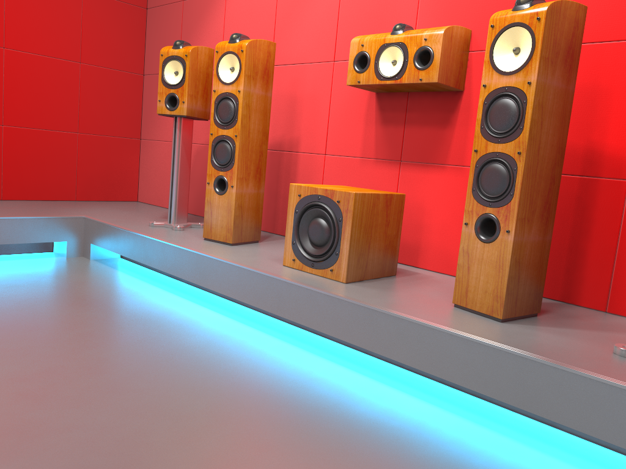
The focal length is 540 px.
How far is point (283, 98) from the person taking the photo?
3.20m

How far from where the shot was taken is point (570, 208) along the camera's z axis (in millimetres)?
2120

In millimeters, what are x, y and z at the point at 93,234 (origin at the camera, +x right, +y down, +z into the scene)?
(-1303, 2, 3215)

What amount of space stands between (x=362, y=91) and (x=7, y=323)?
75.8 inches

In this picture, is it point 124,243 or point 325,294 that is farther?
point 124,243

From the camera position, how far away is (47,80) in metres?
3.76

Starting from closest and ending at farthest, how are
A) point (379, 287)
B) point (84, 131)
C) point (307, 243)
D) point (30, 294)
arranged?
point (379, 287), point (307, 243), point (30, 294), point (84, 131)

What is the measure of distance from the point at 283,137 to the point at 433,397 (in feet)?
6.28

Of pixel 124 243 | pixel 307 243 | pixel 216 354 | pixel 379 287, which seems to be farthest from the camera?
pixel 124 243

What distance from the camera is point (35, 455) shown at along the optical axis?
1224 mm

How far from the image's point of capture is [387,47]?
7.88 ft

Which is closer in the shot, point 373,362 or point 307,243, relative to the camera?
point 373,362

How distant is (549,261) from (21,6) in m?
3.58

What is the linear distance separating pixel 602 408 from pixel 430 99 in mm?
1601

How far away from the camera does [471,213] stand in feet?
6.08

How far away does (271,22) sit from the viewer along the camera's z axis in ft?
10.6

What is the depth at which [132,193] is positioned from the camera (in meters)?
4.35

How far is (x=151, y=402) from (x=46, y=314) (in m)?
0.92

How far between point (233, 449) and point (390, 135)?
1.79 metres

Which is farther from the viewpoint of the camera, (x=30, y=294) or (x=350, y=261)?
(x=30, y=294)

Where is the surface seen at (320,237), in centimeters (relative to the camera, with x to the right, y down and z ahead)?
(3, 1, 220)

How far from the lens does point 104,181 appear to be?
4171mm

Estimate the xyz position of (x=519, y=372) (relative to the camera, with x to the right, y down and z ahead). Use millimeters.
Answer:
(563, 375, 1475)
